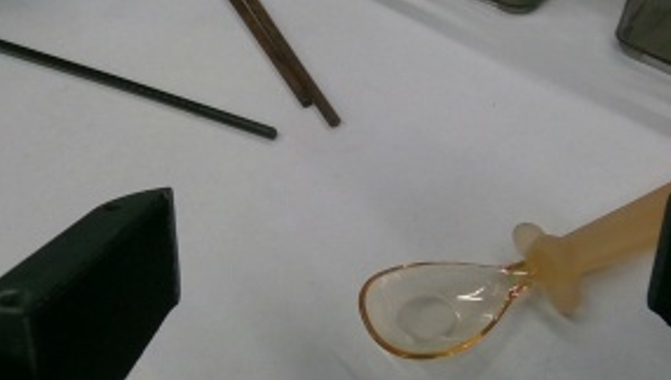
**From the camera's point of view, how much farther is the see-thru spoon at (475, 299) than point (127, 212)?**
It's 6.3 cm farther away.

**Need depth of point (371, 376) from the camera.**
Roughly 13.5 cm from the viewpoint.

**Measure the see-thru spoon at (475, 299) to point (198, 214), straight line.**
Roughly 9.6 cm.

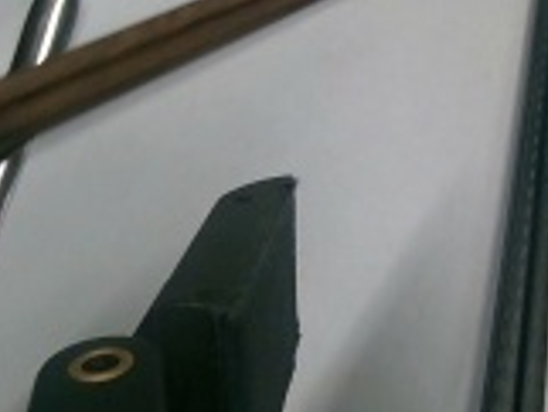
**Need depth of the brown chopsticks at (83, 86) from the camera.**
Roughly 16.8 cm from the viewpoint.

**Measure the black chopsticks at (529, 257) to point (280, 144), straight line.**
Roughly 6.0 cm.

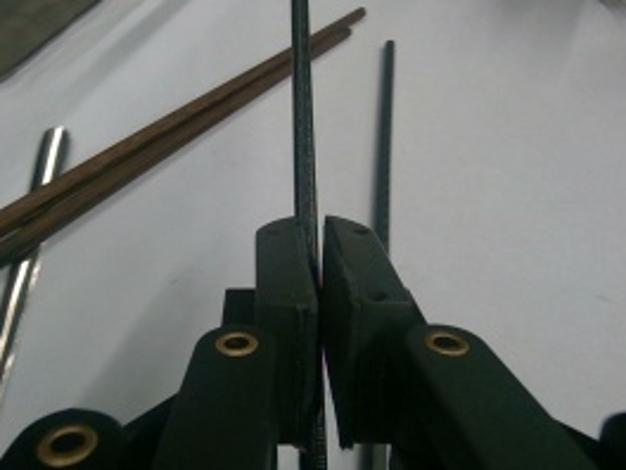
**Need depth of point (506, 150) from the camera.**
Roughly 22.4 cm from the viewpoint.

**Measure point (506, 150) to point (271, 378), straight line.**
Roughly 18.9 cm.

